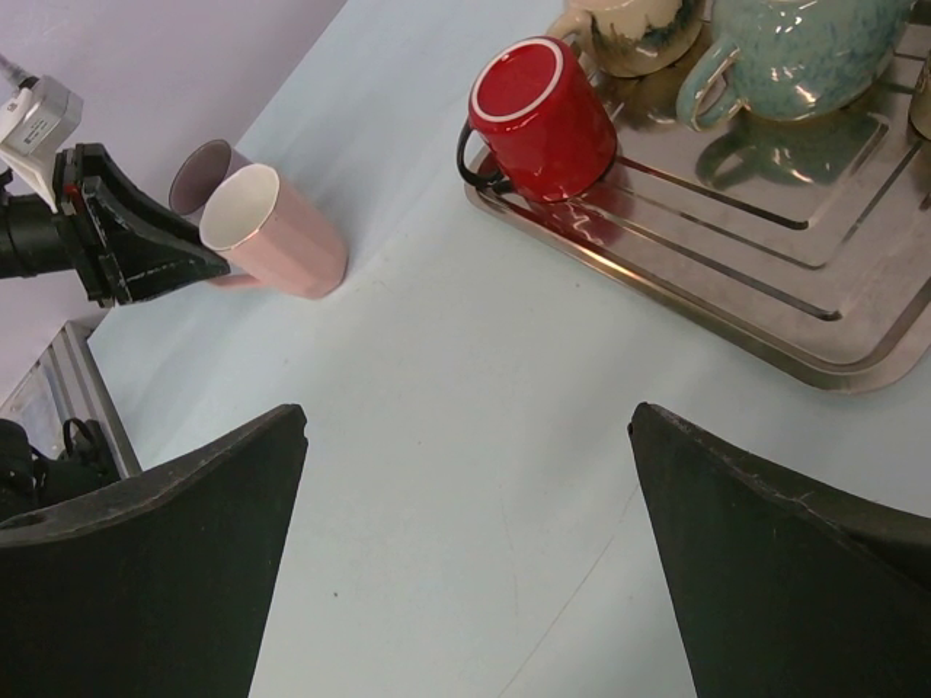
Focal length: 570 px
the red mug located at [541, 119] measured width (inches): 4.4
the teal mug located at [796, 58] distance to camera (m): 0.318
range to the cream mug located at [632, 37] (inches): 15.8
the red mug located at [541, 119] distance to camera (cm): 37.7
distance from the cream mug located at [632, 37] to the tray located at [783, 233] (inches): 7.0
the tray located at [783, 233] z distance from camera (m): 0.349
